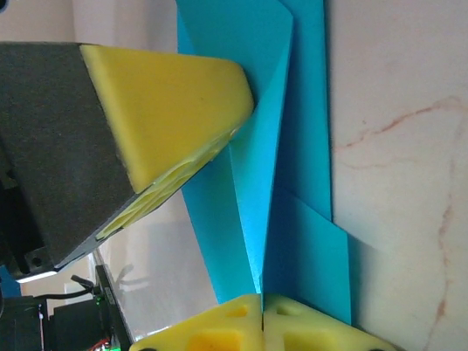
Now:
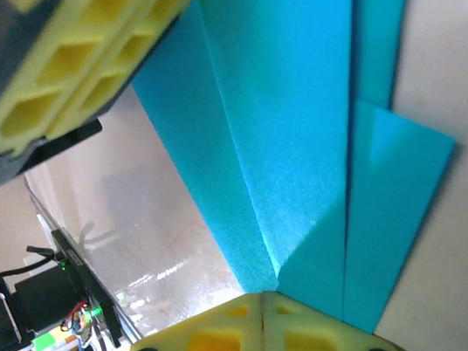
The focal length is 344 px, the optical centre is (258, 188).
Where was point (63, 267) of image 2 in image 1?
[97, 302]
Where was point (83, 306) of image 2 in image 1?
[104, 344]
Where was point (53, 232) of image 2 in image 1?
[97, 267]
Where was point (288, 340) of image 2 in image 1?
on the gripper
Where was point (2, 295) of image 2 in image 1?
[41, 316]
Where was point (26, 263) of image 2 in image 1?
[66, 290]
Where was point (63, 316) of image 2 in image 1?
[85, 349]
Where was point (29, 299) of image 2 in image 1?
[61, 325]
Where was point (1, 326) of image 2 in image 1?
[30, 342]
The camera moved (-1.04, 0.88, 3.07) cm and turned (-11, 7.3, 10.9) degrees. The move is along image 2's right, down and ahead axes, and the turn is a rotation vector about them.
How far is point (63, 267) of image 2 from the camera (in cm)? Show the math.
Same point in image 1: (97, 302)
Lens distortion: small
Without the rotation = (97, 302) rotated by (11, -7.3, -10.9) degrees = (70, 270)
Shift in x = 70 - 63 = 7 px, too small to triangulate
Depth ≈ 39.8 cm
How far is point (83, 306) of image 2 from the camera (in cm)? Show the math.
Same point in image 1: (104, 344)
Lens distortion: small
Without the rotation = (104, 344) rotated by (11, -7.3, -10.9) degrees = (89, 306)
Shift in x = 89 - 83 = 6 px, too small to triangulate
Depth ≈ 39.2 cm
